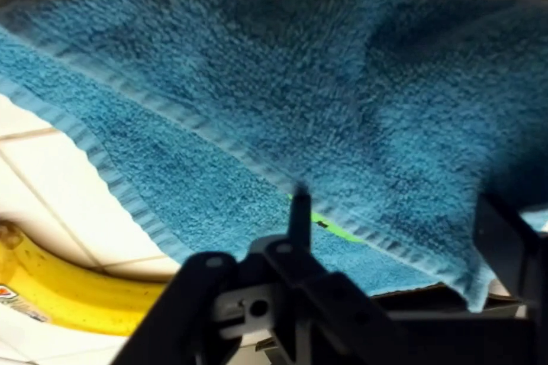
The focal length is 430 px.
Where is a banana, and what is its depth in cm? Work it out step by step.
Position in the image: (73, 297)
Edge pixels: (29, 314), (52, 254)
Size in the image = √((52 − 29)² + (314 − 254)²) = 64 px
Real size ≈ 3.8 cm
Depth = focal length × real size / size in the image = 430 × 3.8 / 64 = 25.5 cm
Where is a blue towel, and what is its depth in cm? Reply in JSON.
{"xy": [406, 97], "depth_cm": 14.9}
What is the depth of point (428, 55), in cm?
14.4
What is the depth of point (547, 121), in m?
0.14
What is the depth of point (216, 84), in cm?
15.2
